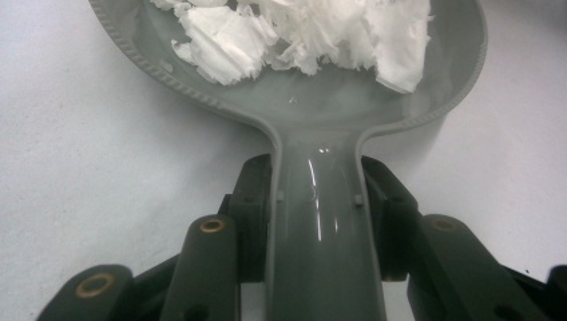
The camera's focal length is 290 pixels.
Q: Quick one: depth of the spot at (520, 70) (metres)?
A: Estimated at 0.182 metres.
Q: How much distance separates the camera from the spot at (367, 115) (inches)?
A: Around 5.0 inches.
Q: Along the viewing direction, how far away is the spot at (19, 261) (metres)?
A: Roughly 0.091 metres.
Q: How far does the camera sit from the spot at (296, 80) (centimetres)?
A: Somewhere near 13.0 centimetres.
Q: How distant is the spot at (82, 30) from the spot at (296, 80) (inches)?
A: Somewhere around 3.9 inches.
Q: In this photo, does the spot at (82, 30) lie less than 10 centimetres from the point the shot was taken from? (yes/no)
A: no
